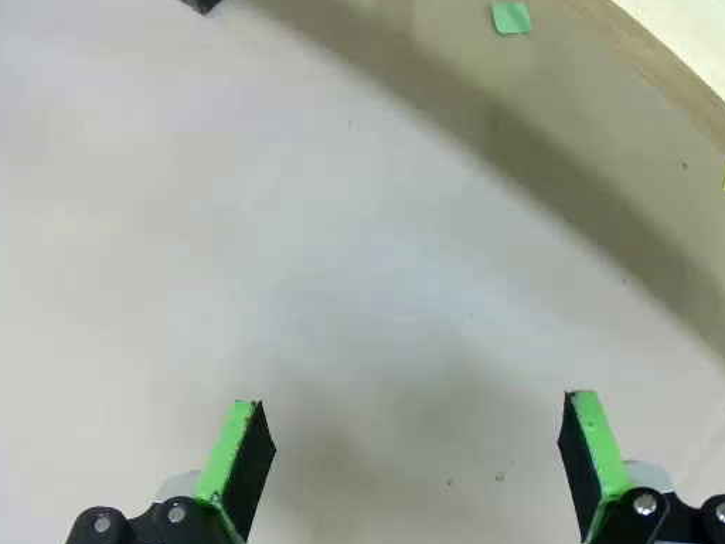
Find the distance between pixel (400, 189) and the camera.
24.7 centimeters

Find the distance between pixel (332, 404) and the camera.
23.9 centimeters

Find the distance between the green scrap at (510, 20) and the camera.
25.7 centimeters

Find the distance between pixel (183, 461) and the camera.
23.4 centimeters

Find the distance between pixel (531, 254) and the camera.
24.8 centimeters

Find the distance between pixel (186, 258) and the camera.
24.1 centimeters

